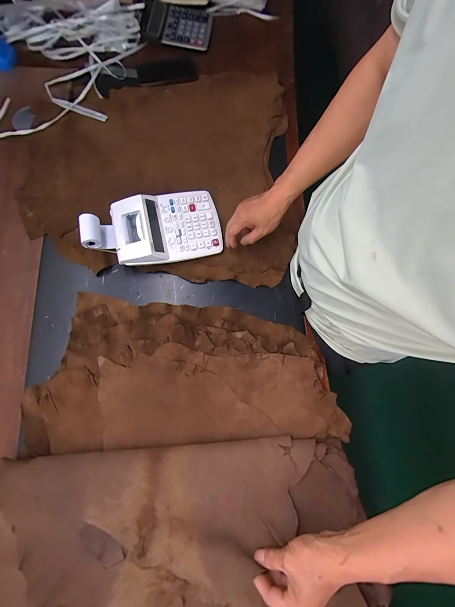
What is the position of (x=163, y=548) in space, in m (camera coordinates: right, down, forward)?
(-0.099, 0.380, 0.410)

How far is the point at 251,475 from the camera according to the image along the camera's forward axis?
1.471 ft

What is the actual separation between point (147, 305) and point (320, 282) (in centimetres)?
35.9

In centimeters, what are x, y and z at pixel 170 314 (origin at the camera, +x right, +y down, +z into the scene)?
(-11.8, 2.3, 55.1)

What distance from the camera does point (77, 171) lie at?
628 mm

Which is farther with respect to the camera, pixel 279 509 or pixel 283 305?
pixel 283 305

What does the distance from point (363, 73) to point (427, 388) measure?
1.093 meters

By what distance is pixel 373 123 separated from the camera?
258 millimetres

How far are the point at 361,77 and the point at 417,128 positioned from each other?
0.219 metres

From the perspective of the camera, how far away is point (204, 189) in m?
0.617

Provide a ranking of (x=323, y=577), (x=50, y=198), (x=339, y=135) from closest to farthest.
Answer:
(x=323, y=577) → (x=339, y=135) → (x=50, y=198)

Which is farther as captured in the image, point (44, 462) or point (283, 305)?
point (283, 305)

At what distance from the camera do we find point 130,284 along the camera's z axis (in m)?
0.583

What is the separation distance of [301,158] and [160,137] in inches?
16.85

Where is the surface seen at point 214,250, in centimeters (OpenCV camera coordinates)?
(-2.9, -11.8, 58.3)

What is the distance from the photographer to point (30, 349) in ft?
1.752

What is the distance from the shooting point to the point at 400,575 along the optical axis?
0.285m

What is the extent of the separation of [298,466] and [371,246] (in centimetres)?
38.7

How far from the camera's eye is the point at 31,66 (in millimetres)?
741

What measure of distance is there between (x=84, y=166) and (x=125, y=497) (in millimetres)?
700

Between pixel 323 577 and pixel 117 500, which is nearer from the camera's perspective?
pixel 323 577

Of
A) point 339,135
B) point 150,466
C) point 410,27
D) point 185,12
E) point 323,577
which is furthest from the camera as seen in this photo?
point 185,12

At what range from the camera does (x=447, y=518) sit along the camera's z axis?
270 mm
